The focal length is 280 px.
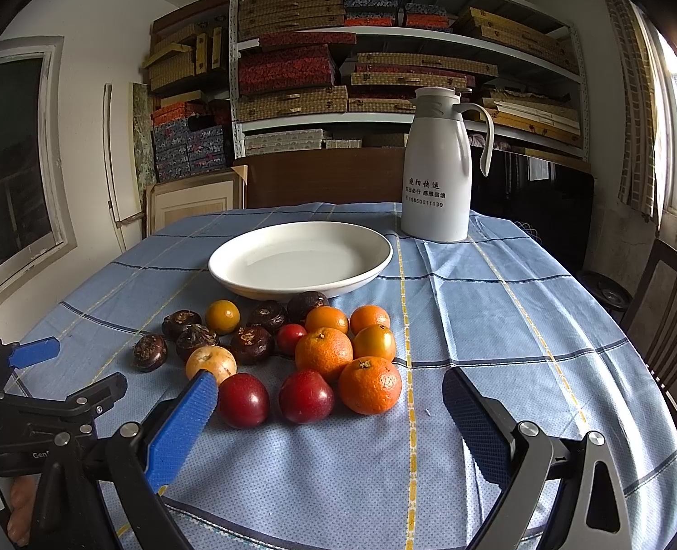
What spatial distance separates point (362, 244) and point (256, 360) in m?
0.271

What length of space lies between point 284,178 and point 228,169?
0.300m

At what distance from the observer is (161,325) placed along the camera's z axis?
11.37 inches

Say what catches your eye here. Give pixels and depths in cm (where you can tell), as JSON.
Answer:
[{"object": "white thermos jug", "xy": [437, 164], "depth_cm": 44.8}, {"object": "wooden chair", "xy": [666, 310]}, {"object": "yellow-orange fruit", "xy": [210, 363], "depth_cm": 19.7}, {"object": "empty white plate", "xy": [300, 257], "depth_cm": 43.0}]

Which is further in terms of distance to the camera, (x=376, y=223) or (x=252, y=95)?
(x=252, y=95)

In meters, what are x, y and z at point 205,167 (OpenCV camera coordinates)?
(-0.738, -0.613, 1.362)

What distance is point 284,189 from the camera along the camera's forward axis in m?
1.305

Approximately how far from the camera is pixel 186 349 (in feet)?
0.741

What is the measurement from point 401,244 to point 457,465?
0.392 metres

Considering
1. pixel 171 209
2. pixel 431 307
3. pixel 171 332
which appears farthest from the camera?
pixel 171 209

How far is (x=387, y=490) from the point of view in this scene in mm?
130

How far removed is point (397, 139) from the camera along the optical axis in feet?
4.017

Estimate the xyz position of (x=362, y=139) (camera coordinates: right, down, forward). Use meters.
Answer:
(0.123, -0.695, 1.318)

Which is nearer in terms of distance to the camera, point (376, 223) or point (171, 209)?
point (376, 223)

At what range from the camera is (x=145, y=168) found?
4.241 feet

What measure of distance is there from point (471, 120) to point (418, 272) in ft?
3.707

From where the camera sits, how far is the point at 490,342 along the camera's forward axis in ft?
0.815

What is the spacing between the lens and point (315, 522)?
11.2cm
